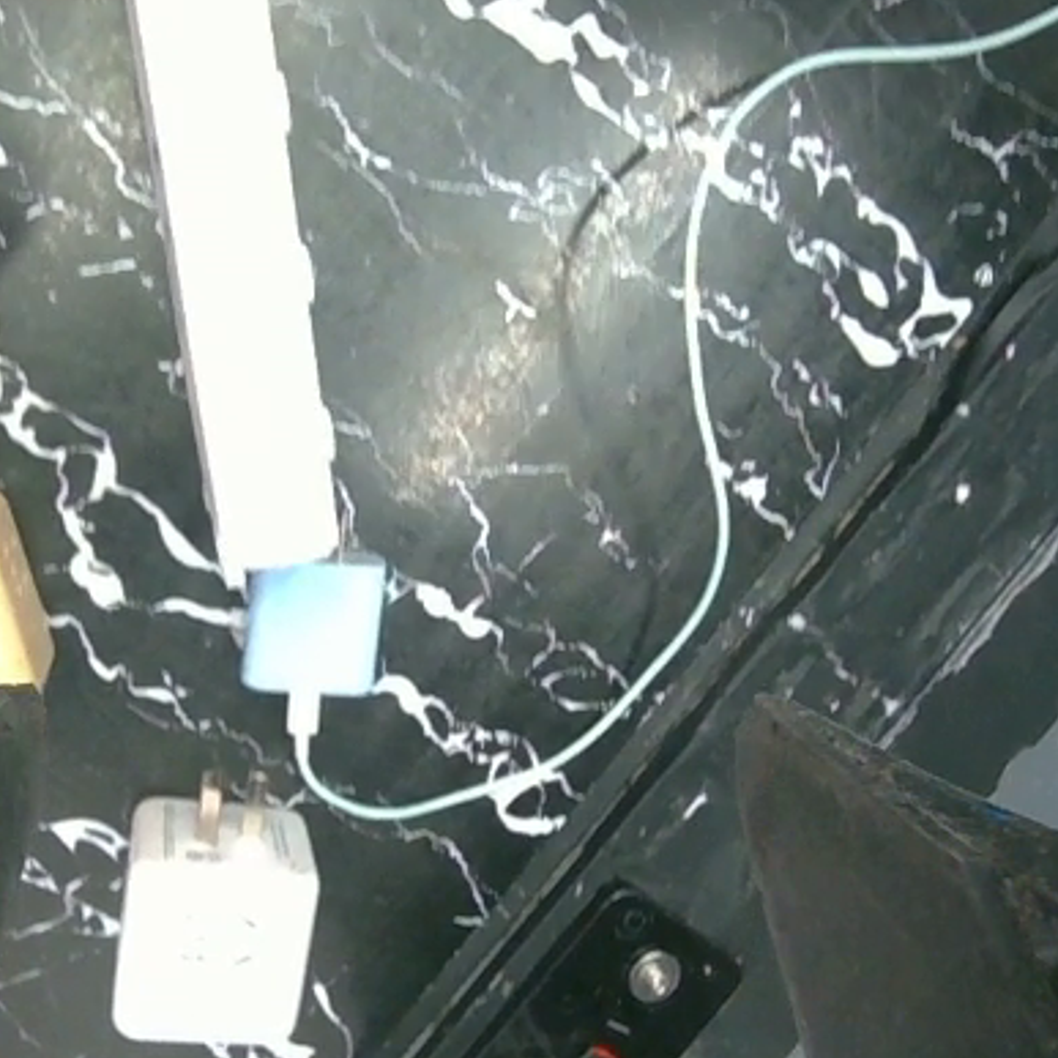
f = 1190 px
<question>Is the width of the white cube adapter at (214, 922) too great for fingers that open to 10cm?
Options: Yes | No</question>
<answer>No</answer>
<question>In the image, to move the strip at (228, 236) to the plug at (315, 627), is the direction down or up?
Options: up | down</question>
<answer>down</answer>
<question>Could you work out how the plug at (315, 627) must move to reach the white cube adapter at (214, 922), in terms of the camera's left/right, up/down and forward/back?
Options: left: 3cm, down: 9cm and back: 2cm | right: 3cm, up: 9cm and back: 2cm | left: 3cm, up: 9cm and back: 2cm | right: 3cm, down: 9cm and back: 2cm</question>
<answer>left: 3cm, down: 9cm and back: 2cm</answer>
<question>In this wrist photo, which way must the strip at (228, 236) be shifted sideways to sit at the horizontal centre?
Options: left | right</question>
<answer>right</answer>
